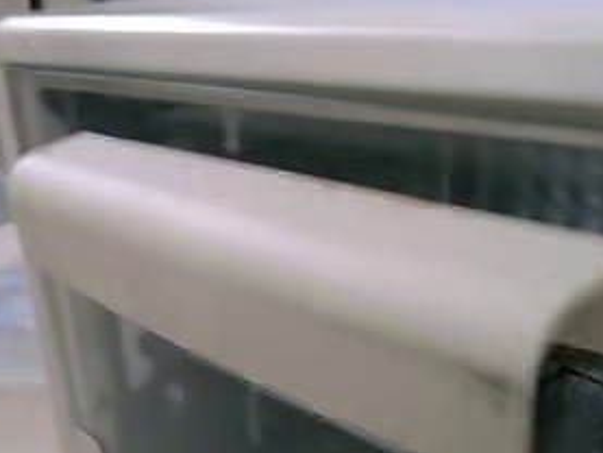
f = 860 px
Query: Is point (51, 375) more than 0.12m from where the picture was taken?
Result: Yes
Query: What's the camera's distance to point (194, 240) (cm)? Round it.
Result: 14cm.
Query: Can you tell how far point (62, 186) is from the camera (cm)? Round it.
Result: Roughly 17cm.
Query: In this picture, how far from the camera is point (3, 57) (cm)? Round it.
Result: Maybe 23cm.
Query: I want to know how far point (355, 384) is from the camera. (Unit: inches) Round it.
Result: The depth is 5in.
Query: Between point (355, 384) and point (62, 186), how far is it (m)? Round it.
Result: Close to 0.08m.
